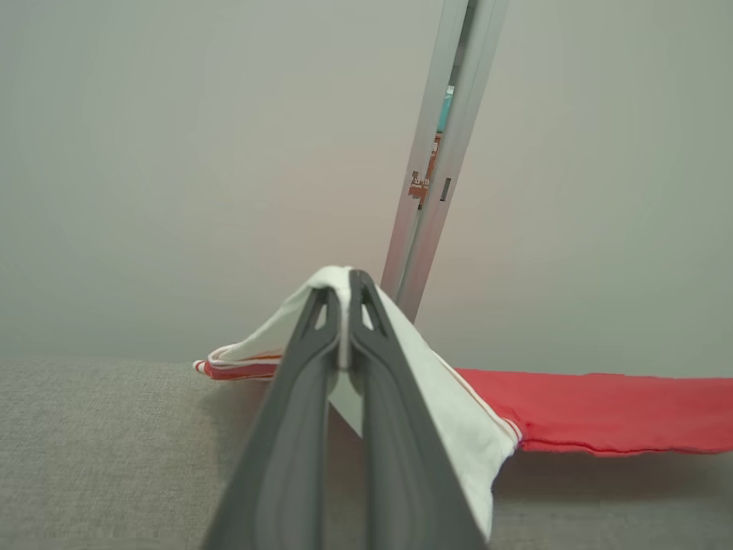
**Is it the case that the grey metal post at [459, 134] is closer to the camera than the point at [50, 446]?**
nope

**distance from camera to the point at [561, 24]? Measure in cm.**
The point at [561, 24] sits about 49.1cm away.

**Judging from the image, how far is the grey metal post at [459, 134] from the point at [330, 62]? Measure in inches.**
Just about 7.9in.

